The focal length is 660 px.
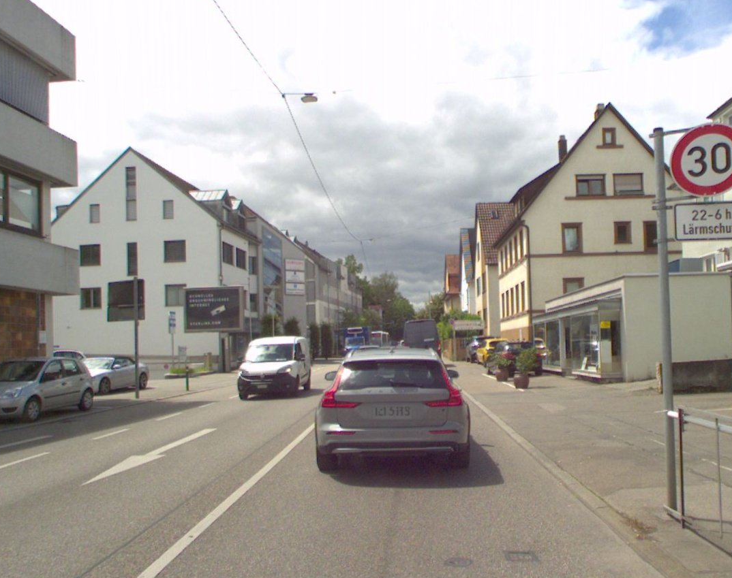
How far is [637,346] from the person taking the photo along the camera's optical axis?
18751 millimetres

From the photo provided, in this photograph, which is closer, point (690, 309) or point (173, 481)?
point (173, 481)

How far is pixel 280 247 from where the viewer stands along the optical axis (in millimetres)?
60047

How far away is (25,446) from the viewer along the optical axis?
11.2 meters

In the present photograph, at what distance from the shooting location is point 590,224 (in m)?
34.4

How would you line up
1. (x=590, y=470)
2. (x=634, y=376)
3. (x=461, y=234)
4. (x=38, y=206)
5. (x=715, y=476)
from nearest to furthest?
(x=715, y=476) → (x=590, y=470) → (x=634, y=376) → (x=38, y=206) → (x=461, y=234)

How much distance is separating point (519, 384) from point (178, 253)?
3548cm

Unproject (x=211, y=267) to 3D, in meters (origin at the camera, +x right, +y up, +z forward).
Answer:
(-11.17, 1.43, 49.13)

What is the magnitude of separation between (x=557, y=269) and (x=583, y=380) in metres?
13.8

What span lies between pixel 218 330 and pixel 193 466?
34256 millimetres

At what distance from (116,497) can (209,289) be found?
119 feet

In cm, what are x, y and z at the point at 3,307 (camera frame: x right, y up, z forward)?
(-1061, -60, 1997)

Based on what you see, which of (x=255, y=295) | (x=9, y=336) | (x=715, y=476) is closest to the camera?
(x=715, y=476)

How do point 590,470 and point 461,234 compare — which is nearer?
point 590,470

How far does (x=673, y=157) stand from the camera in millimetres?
5471

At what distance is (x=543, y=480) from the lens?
7.06 m

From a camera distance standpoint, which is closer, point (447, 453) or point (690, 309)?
point (447, 453)

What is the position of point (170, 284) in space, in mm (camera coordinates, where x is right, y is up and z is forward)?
(-14212, 191, 49486)

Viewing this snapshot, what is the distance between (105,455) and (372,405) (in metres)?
4.57

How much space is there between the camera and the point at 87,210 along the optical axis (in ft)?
167

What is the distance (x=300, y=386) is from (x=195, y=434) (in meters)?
8.65

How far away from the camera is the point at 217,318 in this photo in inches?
1656

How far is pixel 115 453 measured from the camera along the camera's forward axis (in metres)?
9.67
